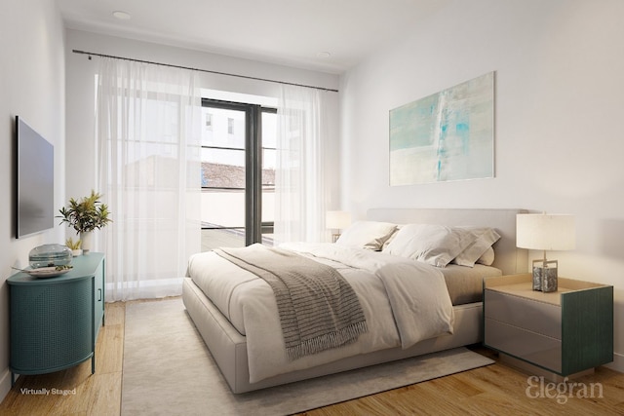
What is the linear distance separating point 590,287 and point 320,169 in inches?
139

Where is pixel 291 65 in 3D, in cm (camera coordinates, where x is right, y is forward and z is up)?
(-28, 524, 190)

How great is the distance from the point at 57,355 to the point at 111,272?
223cm

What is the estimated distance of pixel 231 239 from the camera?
541cm

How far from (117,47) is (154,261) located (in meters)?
2.42

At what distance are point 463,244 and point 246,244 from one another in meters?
3.18

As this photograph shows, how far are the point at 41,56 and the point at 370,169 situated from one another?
11.3ft

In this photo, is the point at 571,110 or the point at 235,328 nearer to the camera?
the point at 235,328

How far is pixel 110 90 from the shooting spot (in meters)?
4.25

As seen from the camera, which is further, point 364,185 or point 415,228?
point 364,185

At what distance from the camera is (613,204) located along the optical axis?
2447mm

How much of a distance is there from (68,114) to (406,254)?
3.73m

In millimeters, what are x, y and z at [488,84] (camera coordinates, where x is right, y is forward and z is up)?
(1493, 3305, 1045)

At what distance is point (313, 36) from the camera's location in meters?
4.39

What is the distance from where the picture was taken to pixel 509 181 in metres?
3.14

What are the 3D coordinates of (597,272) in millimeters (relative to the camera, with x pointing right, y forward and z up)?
(1864, 2561, -421)

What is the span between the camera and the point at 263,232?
5473mm

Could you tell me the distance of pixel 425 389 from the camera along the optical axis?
220 centimetres

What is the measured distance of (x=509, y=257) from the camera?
3.05 meters

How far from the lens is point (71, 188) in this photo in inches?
163

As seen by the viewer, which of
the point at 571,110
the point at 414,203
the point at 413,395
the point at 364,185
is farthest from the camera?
the point at 364,185

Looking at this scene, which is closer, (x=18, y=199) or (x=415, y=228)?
(x=18, y=199)

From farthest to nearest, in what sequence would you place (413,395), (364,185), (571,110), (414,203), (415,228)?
(364,185) > (414,203) > (415,228) > (571,110) > (413,395)
